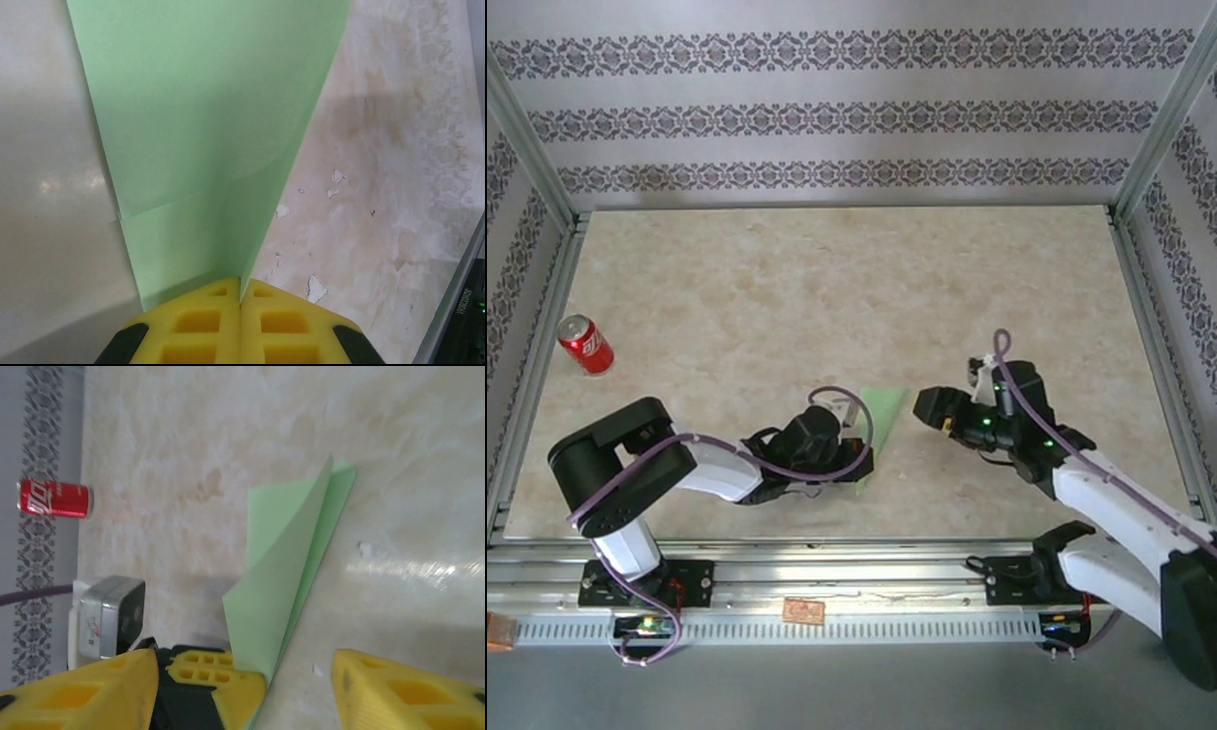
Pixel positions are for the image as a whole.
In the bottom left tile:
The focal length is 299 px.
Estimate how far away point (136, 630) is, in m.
0.200
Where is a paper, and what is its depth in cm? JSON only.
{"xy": [292, 571], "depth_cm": 17.5}
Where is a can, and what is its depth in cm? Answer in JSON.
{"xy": [54, 498], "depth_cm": 53.3}
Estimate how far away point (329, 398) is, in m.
0.178
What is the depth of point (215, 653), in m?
0.216
